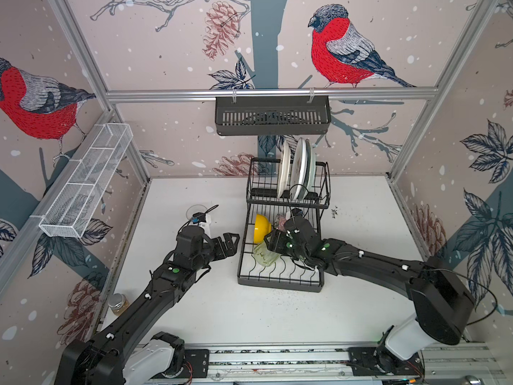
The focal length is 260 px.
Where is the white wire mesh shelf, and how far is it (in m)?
(90, 175), 0.811 m
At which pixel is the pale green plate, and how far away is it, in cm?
(311, 157), 75.4 cm
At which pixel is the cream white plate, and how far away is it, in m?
(284, 169), 0.758 m
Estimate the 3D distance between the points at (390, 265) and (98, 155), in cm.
91.5
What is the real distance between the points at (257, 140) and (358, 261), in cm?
72.7
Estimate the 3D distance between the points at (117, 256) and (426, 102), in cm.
133.3
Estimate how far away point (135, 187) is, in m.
1.229
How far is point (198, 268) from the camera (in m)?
0.678
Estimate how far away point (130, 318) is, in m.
0.475
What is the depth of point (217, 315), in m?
0.836
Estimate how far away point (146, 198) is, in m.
1.160
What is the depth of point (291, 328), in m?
0.815
